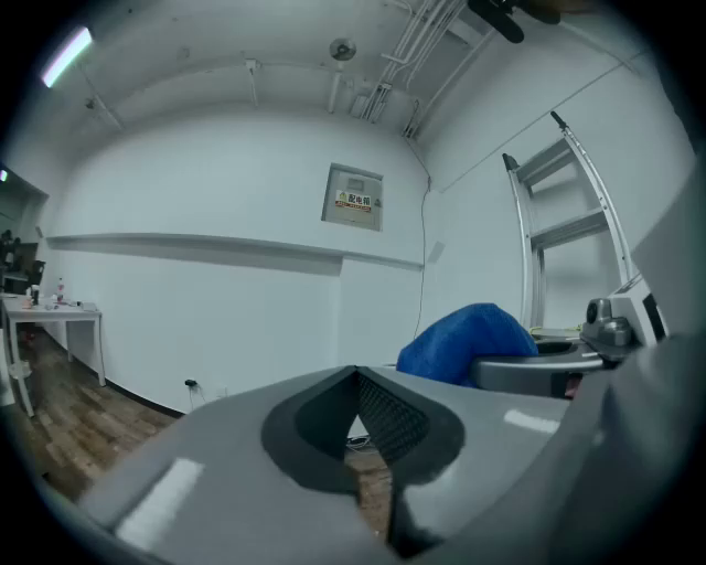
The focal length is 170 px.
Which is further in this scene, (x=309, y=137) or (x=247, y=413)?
(x=309, y=137)

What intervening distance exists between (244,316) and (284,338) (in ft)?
1.058

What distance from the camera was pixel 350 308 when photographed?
1.135 meters

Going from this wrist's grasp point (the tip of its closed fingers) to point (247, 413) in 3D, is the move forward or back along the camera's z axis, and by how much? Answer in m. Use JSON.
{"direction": "back", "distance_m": 0.059}

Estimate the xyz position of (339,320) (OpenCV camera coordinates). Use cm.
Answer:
(-10.5, 25.5, 110.5)

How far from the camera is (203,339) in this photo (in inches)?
36.23

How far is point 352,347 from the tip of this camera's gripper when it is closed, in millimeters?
1071

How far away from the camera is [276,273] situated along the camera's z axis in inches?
44.41

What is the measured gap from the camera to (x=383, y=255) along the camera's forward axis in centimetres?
118.9

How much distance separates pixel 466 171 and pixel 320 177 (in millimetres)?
1123

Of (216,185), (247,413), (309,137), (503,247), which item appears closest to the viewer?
(247,413)

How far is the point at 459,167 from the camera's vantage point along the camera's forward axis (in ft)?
3.429

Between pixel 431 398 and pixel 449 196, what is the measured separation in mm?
1519

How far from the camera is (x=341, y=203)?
3.933 feet

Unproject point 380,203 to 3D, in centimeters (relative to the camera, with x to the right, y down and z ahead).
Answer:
(20.8, -65.6, 128.8)

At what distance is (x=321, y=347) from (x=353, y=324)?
0.293 m

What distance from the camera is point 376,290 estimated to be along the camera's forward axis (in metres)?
1.203

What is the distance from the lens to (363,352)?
1.123 meters

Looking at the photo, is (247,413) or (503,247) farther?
(503,247)

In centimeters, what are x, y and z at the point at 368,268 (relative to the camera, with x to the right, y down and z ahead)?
(10.4, -10.4, 120.7)

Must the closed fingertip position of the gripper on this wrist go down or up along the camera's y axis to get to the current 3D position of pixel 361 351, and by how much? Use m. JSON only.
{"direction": "down", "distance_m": 0.430}

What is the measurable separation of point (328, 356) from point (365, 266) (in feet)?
2.368

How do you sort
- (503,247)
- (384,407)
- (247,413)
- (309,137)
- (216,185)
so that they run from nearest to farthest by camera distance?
1. (247,413)
2. (384,407)
3. (503,247)
4. (216,185)
5. (309,137)

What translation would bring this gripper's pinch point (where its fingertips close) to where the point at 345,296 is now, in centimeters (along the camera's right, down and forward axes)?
(-6.9, 3.9, 102.7)

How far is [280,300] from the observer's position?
1114 mm

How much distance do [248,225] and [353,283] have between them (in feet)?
2.671

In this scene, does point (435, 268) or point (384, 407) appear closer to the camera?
point (384, 407)
